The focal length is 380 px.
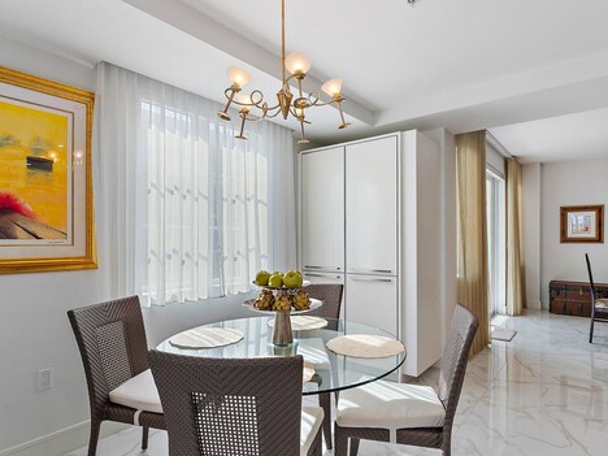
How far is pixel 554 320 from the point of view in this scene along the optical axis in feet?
18.8

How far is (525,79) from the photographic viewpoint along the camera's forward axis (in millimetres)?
2789

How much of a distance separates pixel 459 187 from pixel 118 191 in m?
3.28

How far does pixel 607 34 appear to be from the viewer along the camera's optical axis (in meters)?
2.29

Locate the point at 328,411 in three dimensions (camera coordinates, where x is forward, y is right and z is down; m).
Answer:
(2.06, 0.13, 1.00)

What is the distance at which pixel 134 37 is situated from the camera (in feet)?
6.84

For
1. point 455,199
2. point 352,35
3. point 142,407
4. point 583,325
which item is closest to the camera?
point 142,407

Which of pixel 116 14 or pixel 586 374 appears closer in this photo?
pixel 116 14

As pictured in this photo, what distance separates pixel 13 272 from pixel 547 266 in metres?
7.36

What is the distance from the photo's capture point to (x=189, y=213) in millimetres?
2861

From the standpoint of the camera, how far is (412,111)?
337cm

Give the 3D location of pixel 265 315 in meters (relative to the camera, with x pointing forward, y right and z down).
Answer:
(3.02, -0.30, 0.69)

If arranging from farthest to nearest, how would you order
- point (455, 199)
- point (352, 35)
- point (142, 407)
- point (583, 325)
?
point (583, 325) → point (455, 199) → point (352, 35) → point (142, 407)

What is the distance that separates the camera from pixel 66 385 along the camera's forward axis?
2303 mm

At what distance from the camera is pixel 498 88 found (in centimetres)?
290

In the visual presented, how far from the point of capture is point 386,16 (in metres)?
2.13

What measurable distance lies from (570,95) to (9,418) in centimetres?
416

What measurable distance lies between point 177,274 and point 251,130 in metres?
1.43

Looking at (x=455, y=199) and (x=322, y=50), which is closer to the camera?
(x=322, y=50)

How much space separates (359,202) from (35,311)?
2.53 metres

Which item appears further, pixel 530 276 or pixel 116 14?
pixel 530 276

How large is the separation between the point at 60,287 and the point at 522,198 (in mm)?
6948

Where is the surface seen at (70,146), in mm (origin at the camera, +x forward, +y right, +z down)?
(2381, -1414, -494)
